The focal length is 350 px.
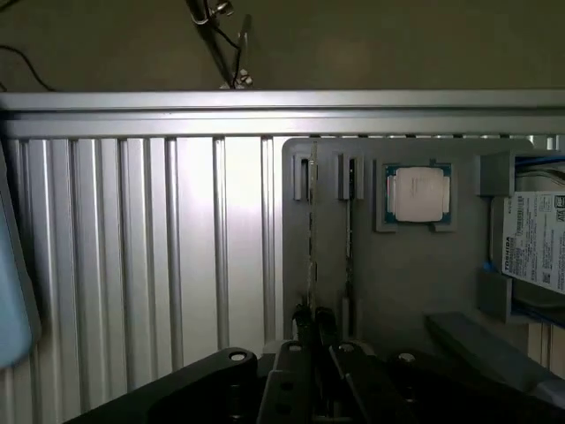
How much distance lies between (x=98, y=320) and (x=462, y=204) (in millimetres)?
316

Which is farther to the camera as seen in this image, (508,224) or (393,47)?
(393,47)

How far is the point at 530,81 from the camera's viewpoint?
3.737ft

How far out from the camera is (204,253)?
289 mm

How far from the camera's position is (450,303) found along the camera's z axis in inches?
11.20

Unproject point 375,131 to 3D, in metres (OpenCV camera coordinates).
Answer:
(0.077, -0.069, 0.284)

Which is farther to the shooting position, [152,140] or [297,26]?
[297,26]

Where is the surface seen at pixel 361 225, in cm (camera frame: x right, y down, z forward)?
(6.4, 0.8, 27.8)

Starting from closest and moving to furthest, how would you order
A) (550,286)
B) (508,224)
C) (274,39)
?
(550,286), (508,224), (274,39)

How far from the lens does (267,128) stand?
0.930ft

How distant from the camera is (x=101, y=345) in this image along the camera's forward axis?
290 mm

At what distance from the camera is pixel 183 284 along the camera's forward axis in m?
0.290

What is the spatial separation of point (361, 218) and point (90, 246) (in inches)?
8.80

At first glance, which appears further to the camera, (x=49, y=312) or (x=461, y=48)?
(x=461, y=48)

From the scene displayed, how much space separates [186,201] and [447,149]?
0.216m

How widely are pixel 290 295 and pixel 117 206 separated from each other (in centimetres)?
15.9

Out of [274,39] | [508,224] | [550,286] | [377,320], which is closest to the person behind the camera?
[550,286]

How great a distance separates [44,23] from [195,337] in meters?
1.254

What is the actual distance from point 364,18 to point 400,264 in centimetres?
109.9

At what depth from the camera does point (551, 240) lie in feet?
0.697

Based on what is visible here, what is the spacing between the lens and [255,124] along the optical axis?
11.16 inches

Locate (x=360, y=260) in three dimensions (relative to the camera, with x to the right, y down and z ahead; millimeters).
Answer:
(63, 36, 280)

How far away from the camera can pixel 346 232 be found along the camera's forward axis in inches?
10.93
